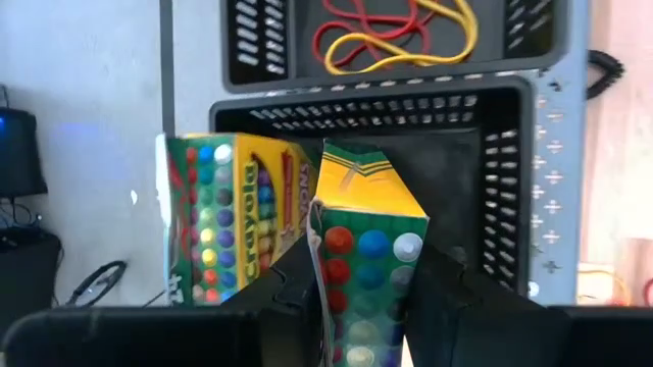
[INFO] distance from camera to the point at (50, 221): 1.9m
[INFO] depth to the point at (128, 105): 1.6m
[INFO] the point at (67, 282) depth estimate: 1.8m
